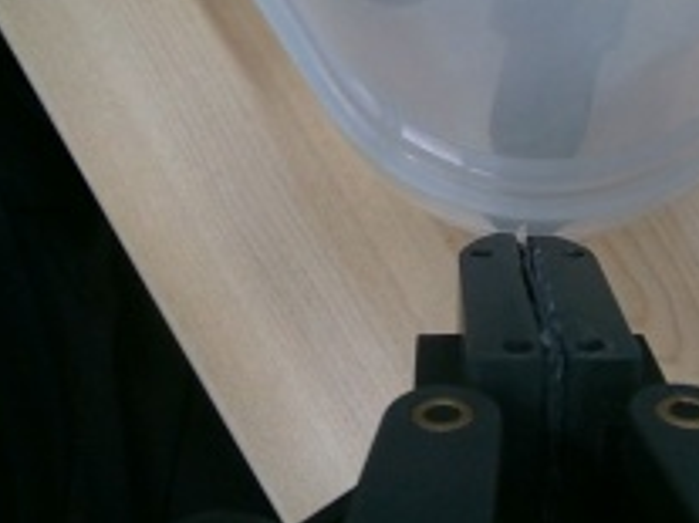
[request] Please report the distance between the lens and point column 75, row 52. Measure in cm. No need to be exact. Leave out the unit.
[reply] 24
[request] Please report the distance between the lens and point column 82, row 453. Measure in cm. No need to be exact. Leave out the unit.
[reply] 26
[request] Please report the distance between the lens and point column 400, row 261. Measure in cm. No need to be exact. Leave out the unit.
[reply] 21
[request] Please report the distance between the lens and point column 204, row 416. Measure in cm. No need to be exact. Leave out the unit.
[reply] 29
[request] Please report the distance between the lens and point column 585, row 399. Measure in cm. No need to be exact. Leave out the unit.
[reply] 8
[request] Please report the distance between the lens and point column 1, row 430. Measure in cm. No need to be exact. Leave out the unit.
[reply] 24
